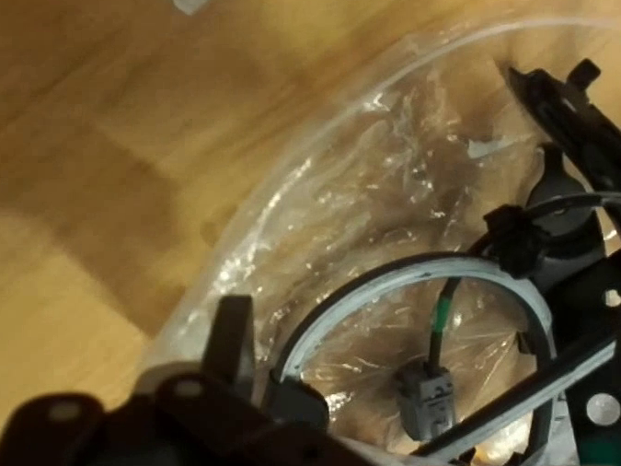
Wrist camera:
1. What's the depth of the small grey connector at [428, 401] in this frame in millimeters? No need to be exact. Answer in a sentence.
In camera coordinates, the small grey connector at [428, 401] has a depth of 252 millimeters.
2. From the camera's point of view, is the point at [262, 315] or the point at [116, 185] farther away? Answer in a sentence.
Out of the point at [116, 185] and the point at [262, 315], the one further from the camera is the point at [262, 315].
3. Of the point at [191, 17] and the point at [324, 451], which has the smaller depth? Answer in a sentence.
In this photo, of the point at [191, 17] and the point at [324, 451], the one closer to the camera is the point at [324, 451].
